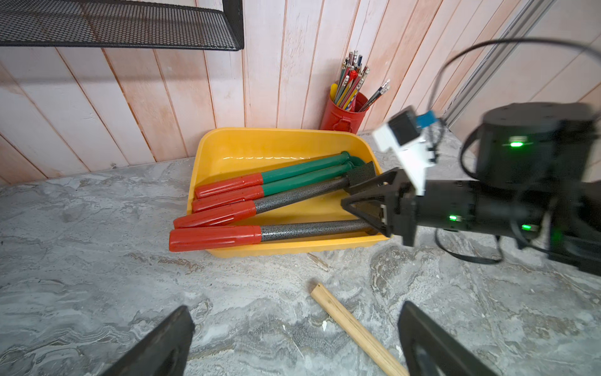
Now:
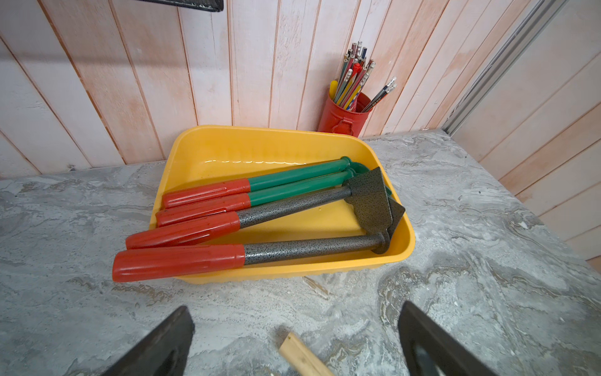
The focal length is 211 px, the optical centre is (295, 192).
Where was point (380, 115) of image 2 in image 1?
[379, 110]
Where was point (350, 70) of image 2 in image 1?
[347, 77]
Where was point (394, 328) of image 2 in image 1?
[383, 294]
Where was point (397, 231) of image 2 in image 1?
hidden
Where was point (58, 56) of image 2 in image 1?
[108, 77]
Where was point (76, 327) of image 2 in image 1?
[136, 289]
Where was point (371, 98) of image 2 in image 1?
[368, 97]
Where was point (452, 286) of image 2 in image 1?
[436, 262]
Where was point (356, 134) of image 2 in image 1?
[354, 131]
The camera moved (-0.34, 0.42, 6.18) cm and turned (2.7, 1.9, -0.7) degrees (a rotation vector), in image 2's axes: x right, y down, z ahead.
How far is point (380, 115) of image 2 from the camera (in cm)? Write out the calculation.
Same point in image 1: (379, 110)
Lens distortion: small
Corrected for the turn = (379, 110) rotated by (-2.7, -1.9, 0.7) degrees = (371, 123)
Disparity in x = 371 - 380 = -9 px, too small to triangulate
Depth by eye ≈ 54.2 cm
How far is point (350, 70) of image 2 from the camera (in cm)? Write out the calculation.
Same point in image 1: (347, 77)
Lens distortion: small, but non-square pixels can throw off triangulation
Depth by eye ≈ 33.8 cm
